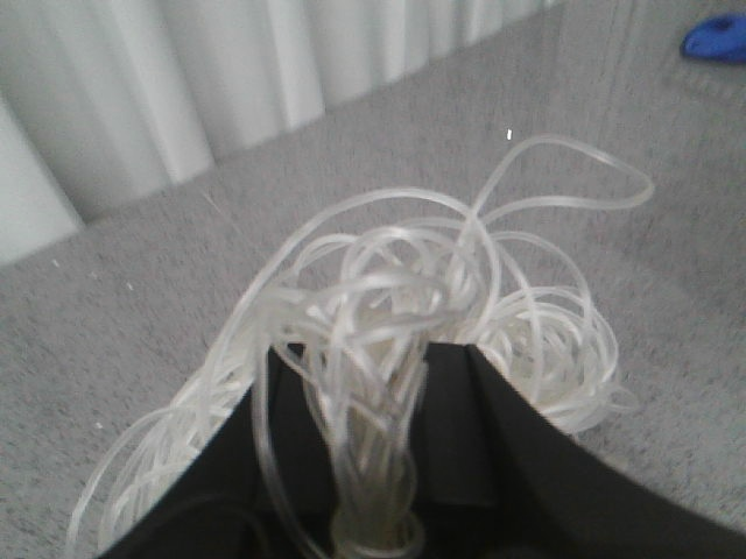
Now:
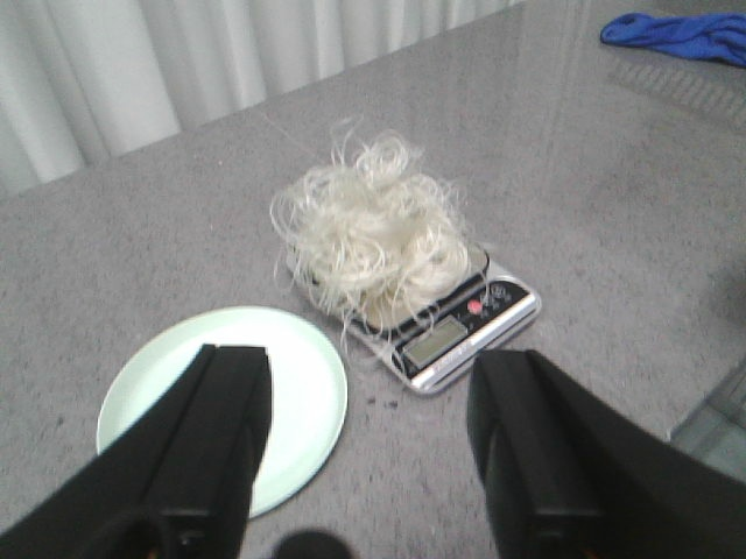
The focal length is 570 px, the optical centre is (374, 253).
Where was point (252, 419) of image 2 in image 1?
on the gripper
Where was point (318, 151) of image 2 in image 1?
[282, 260]
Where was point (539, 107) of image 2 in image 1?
[613, 171]
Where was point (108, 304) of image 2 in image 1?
out of view
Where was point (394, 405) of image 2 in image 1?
out of view
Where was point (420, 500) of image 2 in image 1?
out of view
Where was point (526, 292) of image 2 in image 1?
out of view
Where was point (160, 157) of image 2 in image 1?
[42, 278]
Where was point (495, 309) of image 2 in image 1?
out of view
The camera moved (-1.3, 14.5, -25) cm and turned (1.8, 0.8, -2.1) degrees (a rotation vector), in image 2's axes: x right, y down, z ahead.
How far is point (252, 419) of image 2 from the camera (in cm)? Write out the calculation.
Match in image 1: it moves with the camera, so can't triangulate
Depth ≈ 9.6 cm
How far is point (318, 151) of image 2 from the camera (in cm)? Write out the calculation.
Match in image 1: (282, 260)
Lens distortion: small
With the camera's turn undone = (282, 260) rotated by (-1.8, -0.8, 2.1) degrees = (273, 274)
Shift in y = 274 − 151 = 123 px
Pixels from centre = 274 − 253 = 21 px
Depth = (focal length × move down − pixels from centre × move ahead) / shift = (570 × 14.5 − 21 × (-25)) / 123 = (8265 − (-525)) / 123 = 8790 / 123 = 71.5 cm
